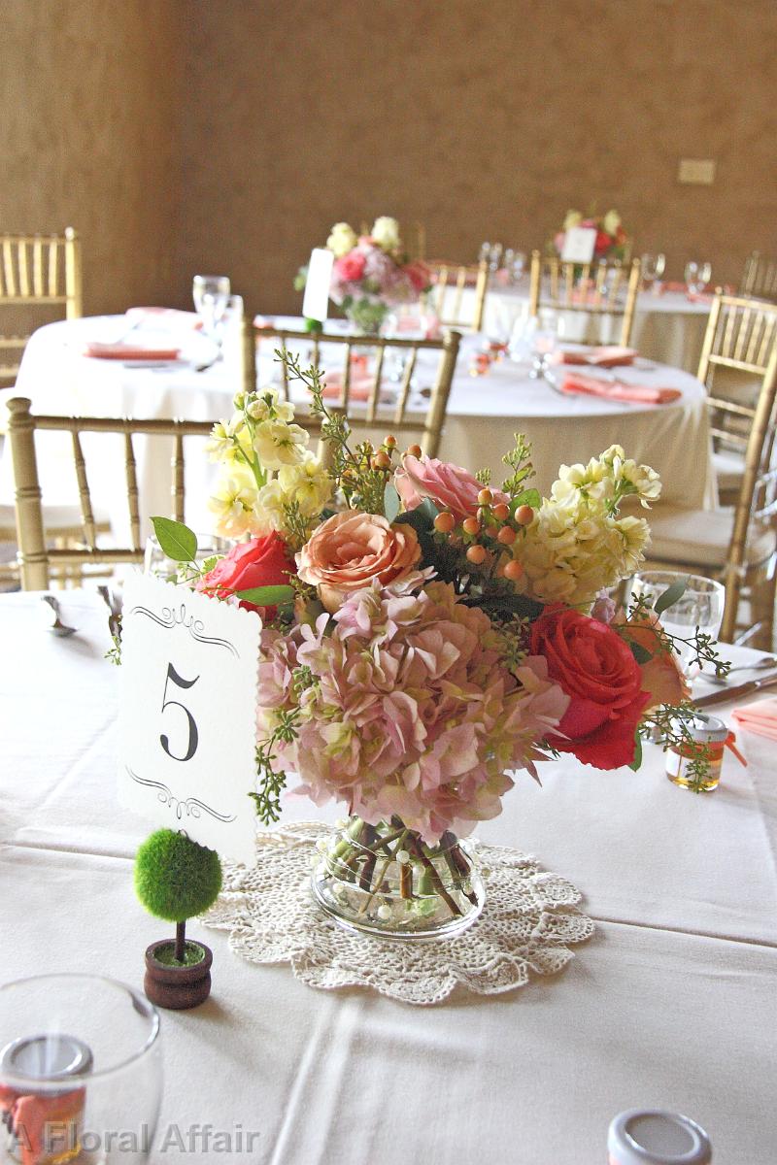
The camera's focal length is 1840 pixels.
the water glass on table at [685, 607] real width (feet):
0.3
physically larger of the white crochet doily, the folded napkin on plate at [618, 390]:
white crochet doily
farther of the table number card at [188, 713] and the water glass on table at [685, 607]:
water glass on table
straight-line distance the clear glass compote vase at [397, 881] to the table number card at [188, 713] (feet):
0.8
